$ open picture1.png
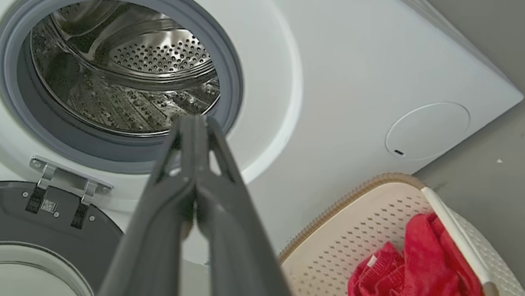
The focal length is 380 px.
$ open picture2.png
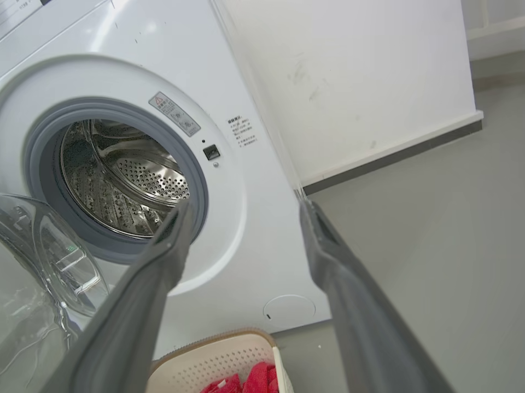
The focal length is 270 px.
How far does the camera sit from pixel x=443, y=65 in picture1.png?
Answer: 50.7 cm.
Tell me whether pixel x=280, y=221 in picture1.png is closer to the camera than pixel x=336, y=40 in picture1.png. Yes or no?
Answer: No.
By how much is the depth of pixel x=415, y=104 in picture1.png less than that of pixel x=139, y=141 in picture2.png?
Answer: 25.5 cm.
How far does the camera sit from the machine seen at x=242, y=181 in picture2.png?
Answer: 44.8 cm.
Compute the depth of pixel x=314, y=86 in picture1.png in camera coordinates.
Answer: 50.3 cm.
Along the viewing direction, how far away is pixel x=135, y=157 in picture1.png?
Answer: 62.5 cm.
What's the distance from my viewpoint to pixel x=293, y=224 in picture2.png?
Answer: 49.3 cm.
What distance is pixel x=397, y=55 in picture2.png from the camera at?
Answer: 89.3 cm.
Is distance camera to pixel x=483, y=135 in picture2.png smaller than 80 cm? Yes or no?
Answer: No.
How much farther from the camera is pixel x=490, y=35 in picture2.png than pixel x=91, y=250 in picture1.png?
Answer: 52.2 cm.
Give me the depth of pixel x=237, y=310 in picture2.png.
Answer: 60.9 cm.
